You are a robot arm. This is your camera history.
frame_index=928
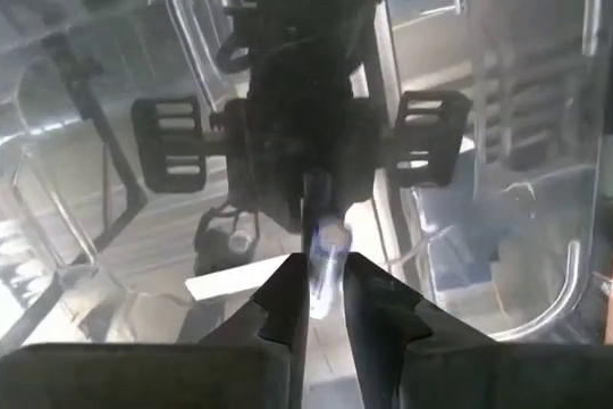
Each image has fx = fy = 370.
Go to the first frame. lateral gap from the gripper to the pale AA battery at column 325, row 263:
0.1 cm right
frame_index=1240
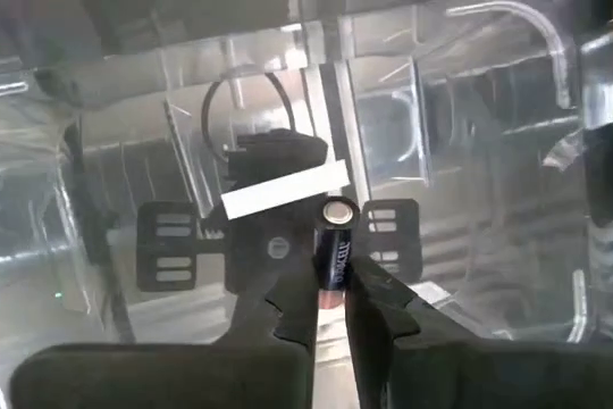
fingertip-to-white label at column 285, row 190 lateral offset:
1.1 cm left
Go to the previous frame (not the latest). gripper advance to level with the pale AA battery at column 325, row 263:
0.6 cm
